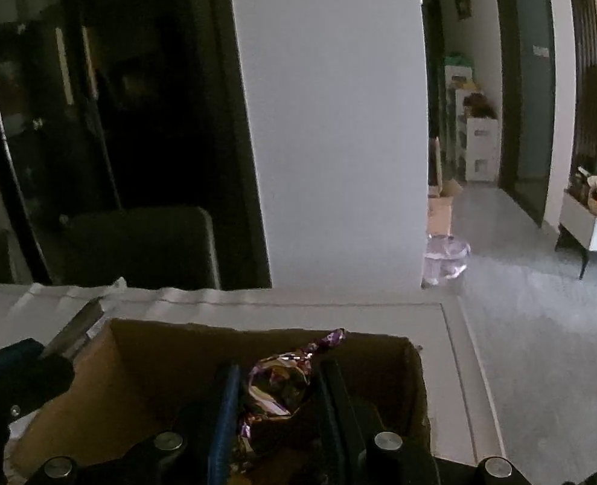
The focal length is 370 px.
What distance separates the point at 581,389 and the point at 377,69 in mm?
1400

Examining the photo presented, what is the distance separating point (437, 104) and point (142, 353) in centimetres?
384.4

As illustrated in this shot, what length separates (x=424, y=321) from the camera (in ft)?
1.525

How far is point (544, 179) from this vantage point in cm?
224.8

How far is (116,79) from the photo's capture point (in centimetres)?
130.6

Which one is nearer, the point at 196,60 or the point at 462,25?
the point at 196,60

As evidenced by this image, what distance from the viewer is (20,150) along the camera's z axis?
1464mm

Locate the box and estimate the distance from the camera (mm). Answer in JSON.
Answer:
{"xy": [180, 355], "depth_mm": 264}

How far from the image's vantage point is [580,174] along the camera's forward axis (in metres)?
1.685

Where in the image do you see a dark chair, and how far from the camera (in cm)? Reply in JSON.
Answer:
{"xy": [138, 246], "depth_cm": 63.9}

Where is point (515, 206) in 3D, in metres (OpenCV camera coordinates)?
(1.738, -0.316, 2.622)

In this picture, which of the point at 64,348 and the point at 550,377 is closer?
the point at 64,348

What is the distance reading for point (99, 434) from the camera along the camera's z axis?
23.0 centimetres

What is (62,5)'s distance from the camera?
3.697ft

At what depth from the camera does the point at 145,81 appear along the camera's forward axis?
4.317 ft

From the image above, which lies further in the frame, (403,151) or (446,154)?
(446,154)

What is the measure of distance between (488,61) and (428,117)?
2.543m

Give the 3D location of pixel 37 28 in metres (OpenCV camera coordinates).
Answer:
(-1.158, -1.011, 1.176)

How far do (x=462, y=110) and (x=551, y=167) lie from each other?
1358 mm
